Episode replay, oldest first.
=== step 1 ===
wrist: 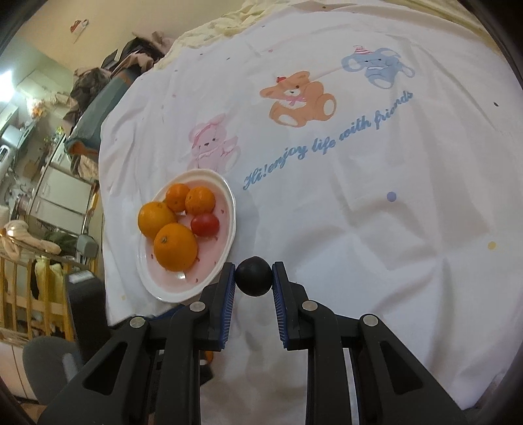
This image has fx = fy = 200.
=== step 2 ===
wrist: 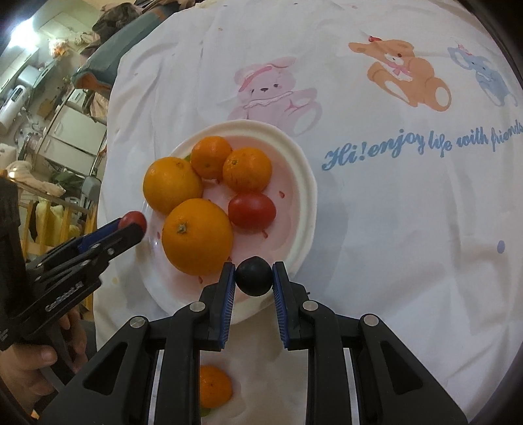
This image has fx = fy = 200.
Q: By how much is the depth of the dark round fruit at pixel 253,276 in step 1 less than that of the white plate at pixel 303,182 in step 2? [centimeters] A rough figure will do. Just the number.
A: 4
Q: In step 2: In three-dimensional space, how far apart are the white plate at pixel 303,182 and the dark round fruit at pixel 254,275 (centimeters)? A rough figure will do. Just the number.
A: 8
